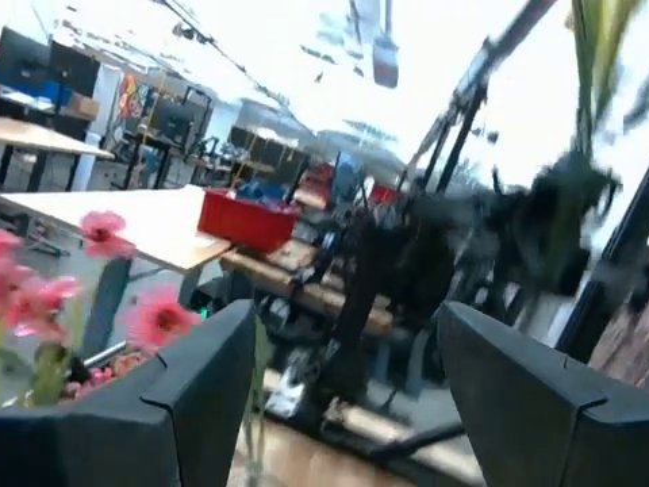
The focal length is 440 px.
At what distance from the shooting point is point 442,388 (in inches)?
88.99

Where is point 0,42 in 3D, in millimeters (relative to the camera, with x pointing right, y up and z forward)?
(-2830, 1755, 3720)

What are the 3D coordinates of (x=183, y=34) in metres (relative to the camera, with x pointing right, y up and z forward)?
(-1.657, 2.446, 5.073)

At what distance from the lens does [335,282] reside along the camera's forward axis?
215.1cm

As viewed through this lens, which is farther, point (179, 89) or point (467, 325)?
point (179, 89)

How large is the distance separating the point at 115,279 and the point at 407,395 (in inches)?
60.10

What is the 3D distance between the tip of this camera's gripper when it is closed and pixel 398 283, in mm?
2078

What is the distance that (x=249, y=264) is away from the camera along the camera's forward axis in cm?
197.8

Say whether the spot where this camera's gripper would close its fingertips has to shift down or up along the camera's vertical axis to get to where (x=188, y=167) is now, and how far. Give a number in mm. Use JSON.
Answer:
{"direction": "up", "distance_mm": 938}

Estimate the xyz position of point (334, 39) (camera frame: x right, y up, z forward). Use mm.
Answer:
(110, 2288, 4931)

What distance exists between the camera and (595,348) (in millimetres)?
744

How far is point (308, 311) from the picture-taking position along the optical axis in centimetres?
195.4

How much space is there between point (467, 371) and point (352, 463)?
2.588ft

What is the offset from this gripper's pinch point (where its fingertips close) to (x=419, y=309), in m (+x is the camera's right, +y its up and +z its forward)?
(0.459, -0.302, 2.053)

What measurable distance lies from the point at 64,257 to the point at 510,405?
4.050 m

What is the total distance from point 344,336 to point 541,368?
748 millimetres

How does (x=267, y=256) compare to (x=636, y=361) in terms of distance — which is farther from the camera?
(x=636, y=361)

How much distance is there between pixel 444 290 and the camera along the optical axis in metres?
2.133

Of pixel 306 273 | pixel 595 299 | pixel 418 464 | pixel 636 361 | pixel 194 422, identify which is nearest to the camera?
pixel 194 422

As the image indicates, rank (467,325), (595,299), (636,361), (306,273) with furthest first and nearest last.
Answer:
(636,361), (306,273), (595,299), (467,325)

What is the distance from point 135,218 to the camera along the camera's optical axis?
6.568 ft

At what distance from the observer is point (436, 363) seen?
2.251 meters

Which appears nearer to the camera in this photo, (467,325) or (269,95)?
(467,325)

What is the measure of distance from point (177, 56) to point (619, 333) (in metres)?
5.338

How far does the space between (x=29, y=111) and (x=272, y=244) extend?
10.611 feet

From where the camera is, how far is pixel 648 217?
67.9cm

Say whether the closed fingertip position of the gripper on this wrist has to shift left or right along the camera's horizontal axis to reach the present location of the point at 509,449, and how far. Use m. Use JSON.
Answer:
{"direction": "right", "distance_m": 0.025}
